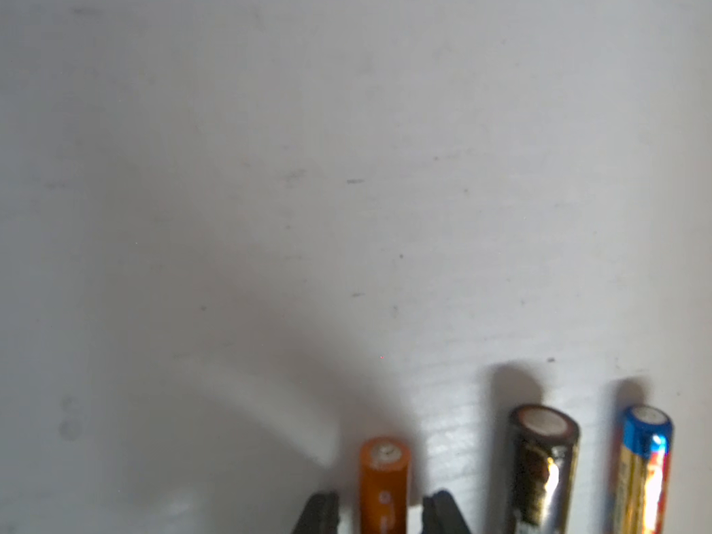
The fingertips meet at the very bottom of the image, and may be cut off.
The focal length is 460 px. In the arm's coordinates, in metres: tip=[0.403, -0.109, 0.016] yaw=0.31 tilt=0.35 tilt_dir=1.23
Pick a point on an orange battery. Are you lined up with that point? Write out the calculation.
Orange battery: pixel (383, 466)
Going straight down, the gripper lands at: (383, 509)
Gap right in the picture ≈ -0.001 m
Gap up in the picture ≈ 0.013 m
Picture right, in the arm's axes = (cos(yaw), sin(yaw)) = (cos(0.31), sin(0.31)) = (0.952, 0.305)
Picture up, in the arm's axes = (-sin(yaw), cos(yaw)) = (-0.305, 0.952)
Move = gap right × picture right + gap up × picture up = -0.001 × (0.952, 0.305) + 0.013 × (-0.305, 0.952) = (-0.005, 0.012) m
New position = tip + move = (0.403, -0.109) + (-0.005, 0.012) = (0.398, -0.097) m
Length of the move = √((-0.005)² + 0.012²) = 0.013 m
Lined up (within 0.02 m)? 0.013 < 0.02, so yes
